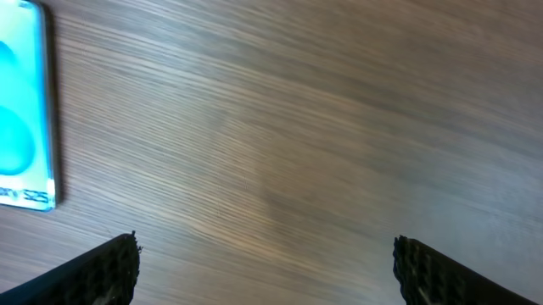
Question: Suppose you drive the end effector forward by 0.2 metres. Would you still come up short of the phone?
Answer: No

Question: Which direction and how far sideways to align the fingertips with the phone?
Answer: Left 0.176 metres

